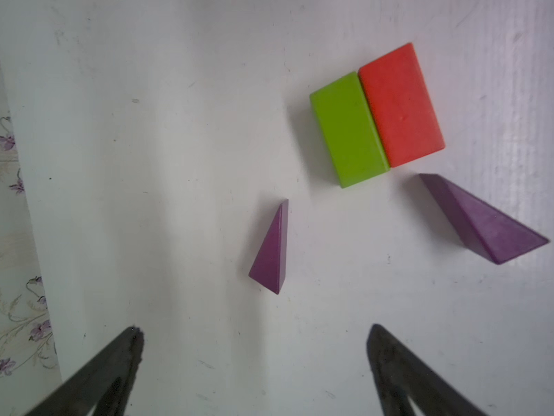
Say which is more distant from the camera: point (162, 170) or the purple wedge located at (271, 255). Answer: Point (162, 170)
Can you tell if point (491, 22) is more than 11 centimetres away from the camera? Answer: Yes
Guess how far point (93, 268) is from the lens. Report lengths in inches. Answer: ~9.9 inches
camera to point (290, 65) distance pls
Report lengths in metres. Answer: ~0.178 metres
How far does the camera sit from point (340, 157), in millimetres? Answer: ~152 millimetres
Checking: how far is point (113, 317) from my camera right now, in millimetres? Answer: ~254 millimetres
